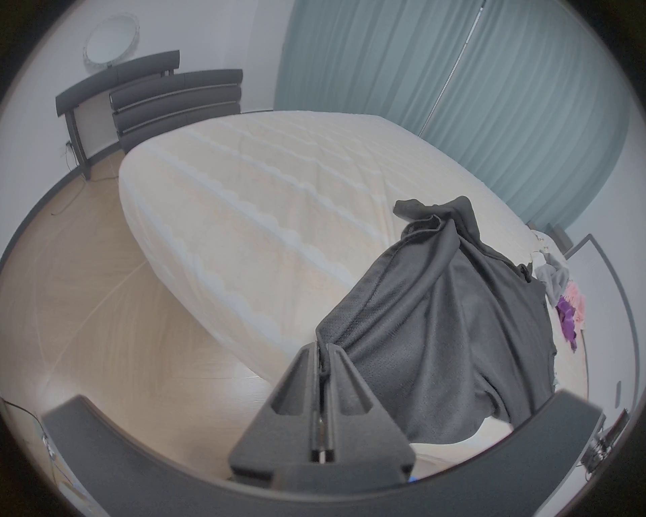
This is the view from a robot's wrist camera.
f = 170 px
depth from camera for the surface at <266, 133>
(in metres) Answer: Roughly 0.294 m.
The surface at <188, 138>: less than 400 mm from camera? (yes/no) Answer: Yes
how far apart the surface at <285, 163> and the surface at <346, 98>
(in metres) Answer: 1.720 m or so.
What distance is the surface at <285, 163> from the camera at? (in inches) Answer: Somewhere near 9.3 in.
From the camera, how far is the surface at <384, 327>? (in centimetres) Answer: Close to 11.7 cm.
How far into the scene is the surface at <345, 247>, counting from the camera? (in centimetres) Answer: That's 17.2 cm.
